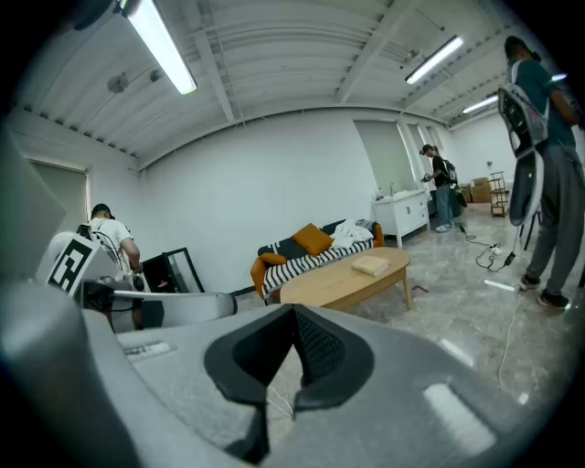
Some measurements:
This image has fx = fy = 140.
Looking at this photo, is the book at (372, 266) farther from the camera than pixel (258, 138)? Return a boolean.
false
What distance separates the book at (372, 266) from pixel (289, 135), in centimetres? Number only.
223.3
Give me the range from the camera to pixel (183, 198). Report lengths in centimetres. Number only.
184.1
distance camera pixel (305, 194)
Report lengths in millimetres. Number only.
2074
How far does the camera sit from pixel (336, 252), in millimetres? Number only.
1580
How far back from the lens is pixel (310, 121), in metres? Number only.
1.988
